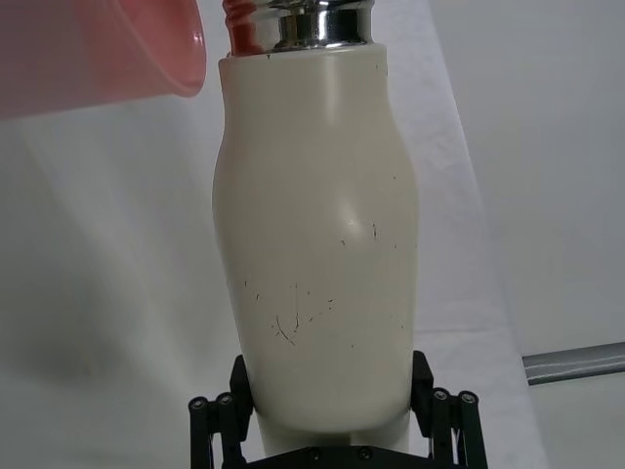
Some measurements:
The camera is separated from pixel (x=19, y=217) by 14.4 centimetres.
For pixel (x=287, y=317) versus pixel (x=492, y=426), the deeper object is pixel (x=492, y=426).
The camera sees pixel (x=316, y=365) at a depth of 13.0 centimetres.
Out of pixel (x=600, y=280) and pixel (x=355, y=382), closest to the camera is pixel (x=355, y=382).
The depth at pixel (x=346, y=323) is 12.2 centimetres.
The real-world distance between pixel (x=355, y=382) and pixel (x=346, y=323) is approximately 2.6 centimetres.
